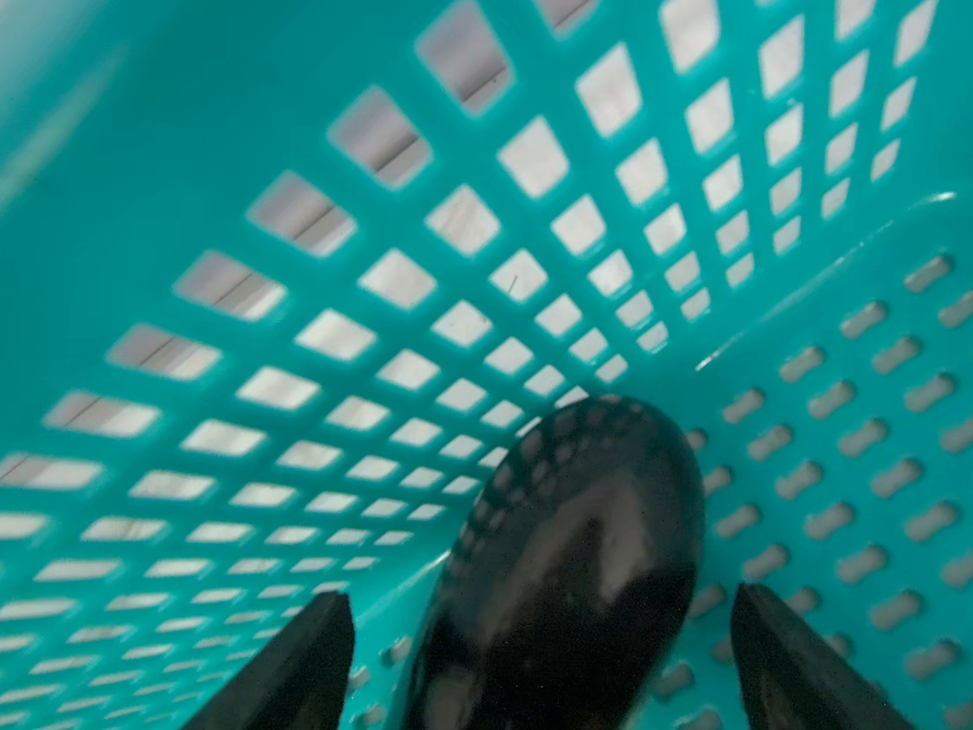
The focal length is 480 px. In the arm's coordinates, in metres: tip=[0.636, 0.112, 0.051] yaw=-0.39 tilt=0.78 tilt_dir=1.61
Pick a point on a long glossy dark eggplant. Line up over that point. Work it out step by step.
Long glossy dark eggplant: at (564, 577)
Going straight down, the gripper lands at: (531, 611)
Offset right in the image ~ 0.010 m
Offset up in the image ~ 0.008 m
Image right, in the arm's axes = (cos(yaw), sin(yaw)) = (cos(-0.39), sin(-0.39)) = (0.925, -0.380)
Image up, in the arm's axes = (-sin(yaw), cos(yaw)) = (0.380, 0.925)
Move = offset right * image right + offset up * image up = 0.010 * (0.925, -0.380) + 0.008 * (0.380, 0.925) = (0.012, 0.004) m
Goal = tip + move = (0.636, 0.112) + (0.012, 0.004) = (0.648, 0.116) m
Length of the move = sqrt(0.012**2 + 0.004**2) = 0.013 m
Lined up to begin with (within 0.02 m)? 0.013 < 0.02, so yes
